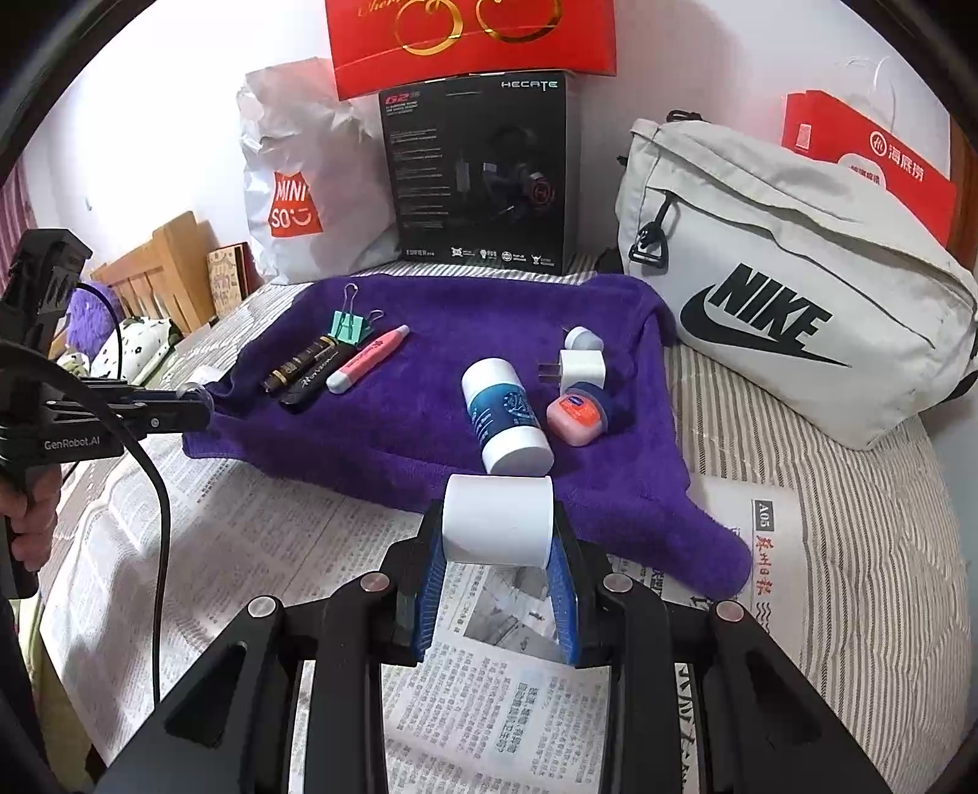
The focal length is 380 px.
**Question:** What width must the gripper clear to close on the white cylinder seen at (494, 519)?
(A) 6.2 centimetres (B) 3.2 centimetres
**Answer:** (B) 3.2 centimetres

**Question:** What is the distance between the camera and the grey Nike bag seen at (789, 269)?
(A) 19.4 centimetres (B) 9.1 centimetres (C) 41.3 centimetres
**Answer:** (A) 19.4 centimetres

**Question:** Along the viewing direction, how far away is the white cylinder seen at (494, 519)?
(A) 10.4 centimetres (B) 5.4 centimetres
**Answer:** (A) 10.4 centimetres

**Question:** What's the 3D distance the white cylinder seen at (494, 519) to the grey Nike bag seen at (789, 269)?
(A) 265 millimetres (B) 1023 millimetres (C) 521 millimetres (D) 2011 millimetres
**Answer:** (A) 265 millimetres

